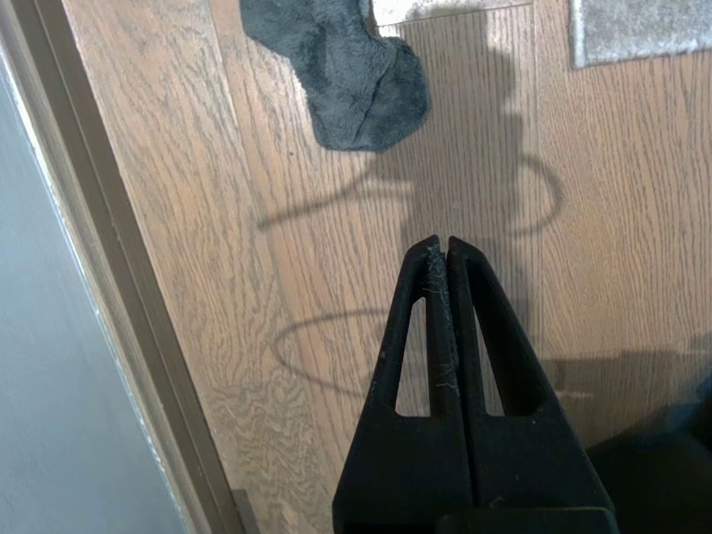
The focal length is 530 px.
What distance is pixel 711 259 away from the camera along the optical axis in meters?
0.47

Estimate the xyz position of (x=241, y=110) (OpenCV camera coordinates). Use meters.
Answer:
(-0.097, -0.133, 0.463)

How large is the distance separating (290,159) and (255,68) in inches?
3.10

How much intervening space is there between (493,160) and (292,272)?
21.5cm

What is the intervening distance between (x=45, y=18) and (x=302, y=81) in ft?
0.69

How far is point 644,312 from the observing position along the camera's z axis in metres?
0.49

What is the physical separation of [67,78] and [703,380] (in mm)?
653

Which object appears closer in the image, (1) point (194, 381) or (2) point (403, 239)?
(2) point (403, 239)

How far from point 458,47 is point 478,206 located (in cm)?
13.5

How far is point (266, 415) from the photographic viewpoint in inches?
23.09

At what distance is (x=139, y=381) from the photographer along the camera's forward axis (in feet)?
1.64

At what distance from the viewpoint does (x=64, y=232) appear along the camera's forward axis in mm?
437

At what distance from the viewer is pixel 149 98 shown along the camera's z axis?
466mm

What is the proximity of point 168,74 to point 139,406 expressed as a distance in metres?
0.30

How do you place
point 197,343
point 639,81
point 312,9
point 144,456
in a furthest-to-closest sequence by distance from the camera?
1. point 197,343
2. point 144,456
3. point 639,81
4. point 312,9

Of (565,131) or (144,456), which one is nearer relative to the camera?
(565,131)

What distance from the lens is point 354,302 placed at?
1.716ft

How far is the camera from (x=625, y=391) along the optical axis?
1.739 feet

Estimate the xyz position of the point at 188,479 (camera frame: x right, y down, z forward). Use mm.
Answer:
(-173, 221, 553)

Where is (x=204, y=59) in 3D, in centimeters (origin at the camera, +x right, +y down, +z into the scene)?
(-12.4, -17.1, 45.0)

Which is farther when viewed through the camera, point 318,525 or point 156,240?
point 318,525

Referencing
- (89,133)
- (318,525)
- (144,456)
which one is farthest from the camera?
(318,525)

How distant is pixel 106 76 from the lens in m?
0.46
